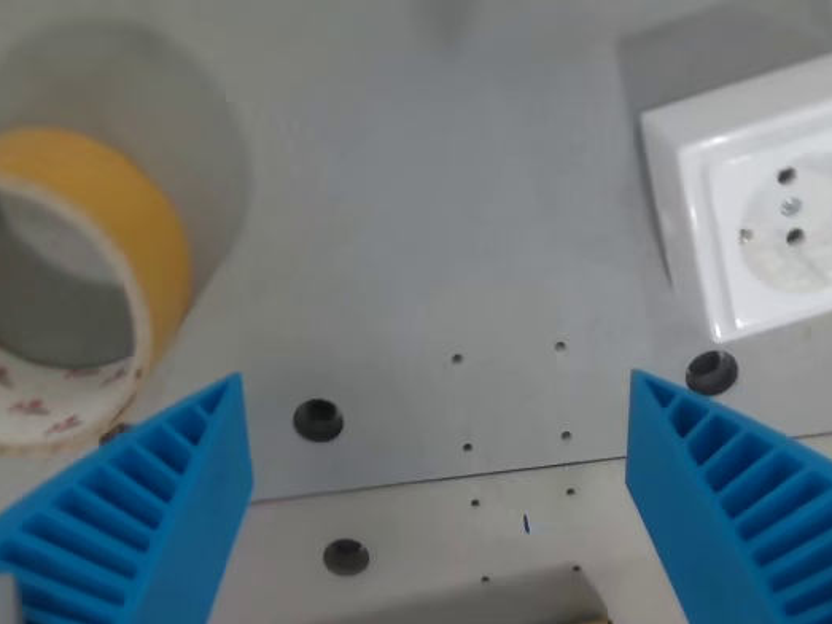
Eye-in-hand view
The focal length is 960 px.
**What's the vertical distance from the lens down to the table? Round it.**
About 30cm

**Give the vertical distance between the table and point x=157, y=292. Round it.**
About 4cm

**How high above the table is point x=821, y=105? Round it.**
About 5cm

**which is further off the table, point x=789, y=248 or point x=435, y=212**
Point x=789, y=248

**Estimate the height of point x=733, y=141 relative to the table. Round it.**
About 5cm

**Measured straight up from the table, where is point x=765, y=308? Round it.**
About 5cm

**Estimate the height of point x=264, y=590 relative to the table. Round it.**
About 0cm

